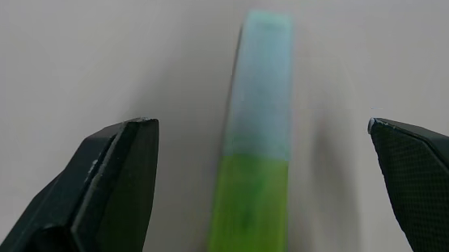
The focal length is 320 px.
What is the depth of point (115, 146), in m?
0.07
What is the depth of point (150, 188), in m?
0.09
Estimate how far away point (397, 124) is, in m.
0.09
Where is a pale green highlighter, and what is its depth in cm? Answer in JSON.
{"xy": [250, 205], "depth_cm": 11.2}
